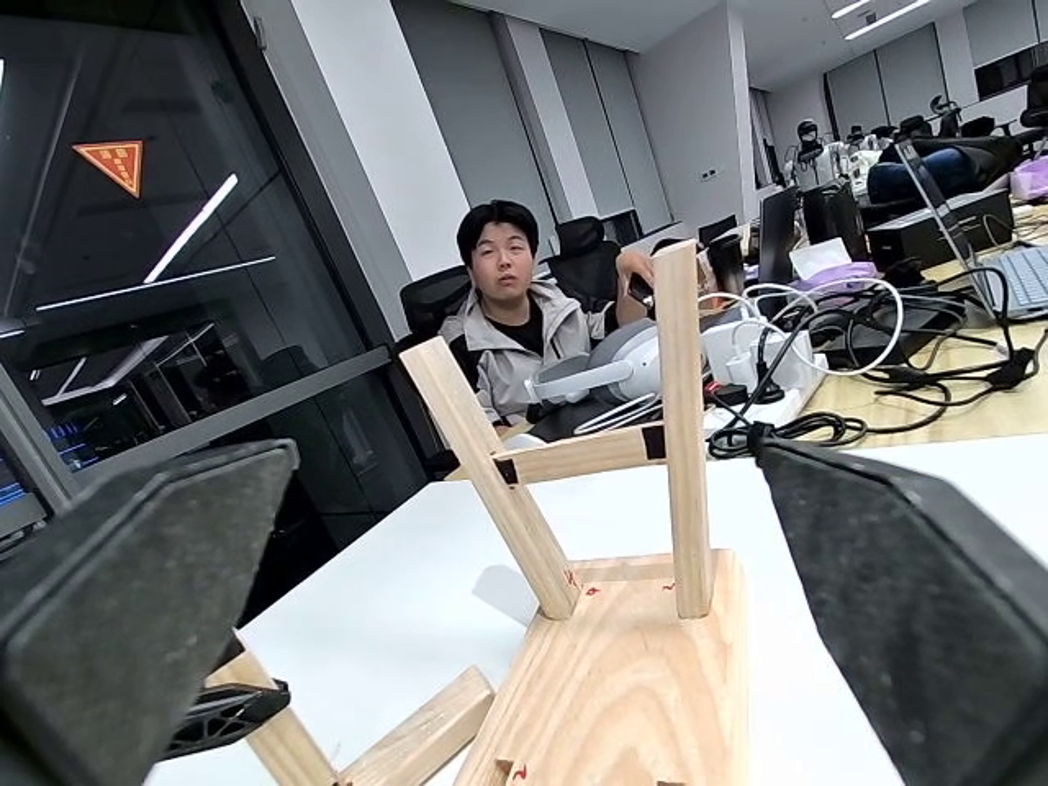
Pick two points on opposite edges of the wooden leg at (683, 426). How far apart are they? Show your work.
True size ≈ 21.2 cm
Edge pixels: (674, 247), (694, 616)
Size in the image = sqrt((694 - 674)^2 + (616 - 247)^2) = 370 px
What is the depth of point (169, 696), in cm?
6.2
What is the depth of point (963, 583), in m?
0.051
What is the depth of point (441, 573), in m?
0.523
